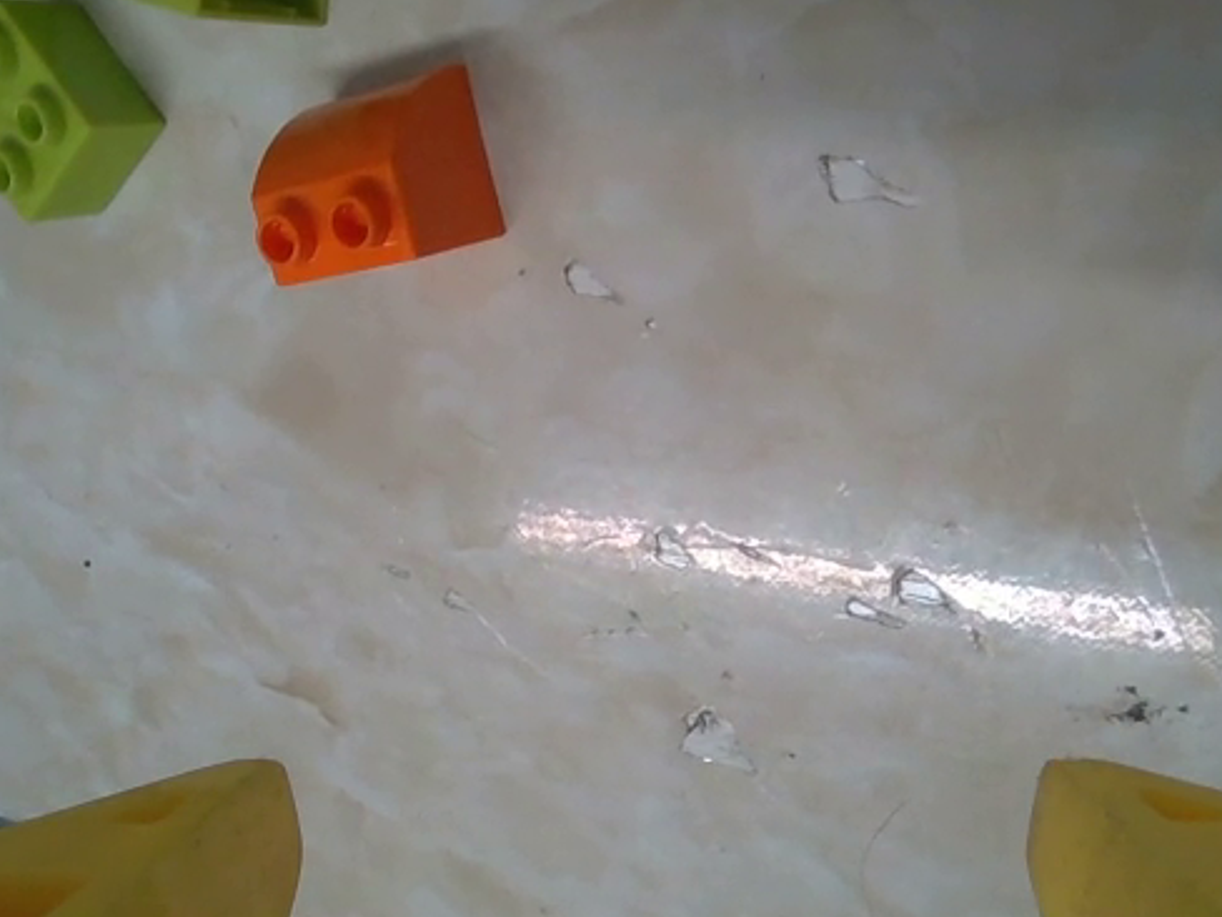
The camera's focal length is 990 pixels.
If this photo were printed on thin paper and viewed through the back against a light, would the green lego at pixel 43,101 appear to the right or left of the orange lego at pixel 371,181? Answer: right
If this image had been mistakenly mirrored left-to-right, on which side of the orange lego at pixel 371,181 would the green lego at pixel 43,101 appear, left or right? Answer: right
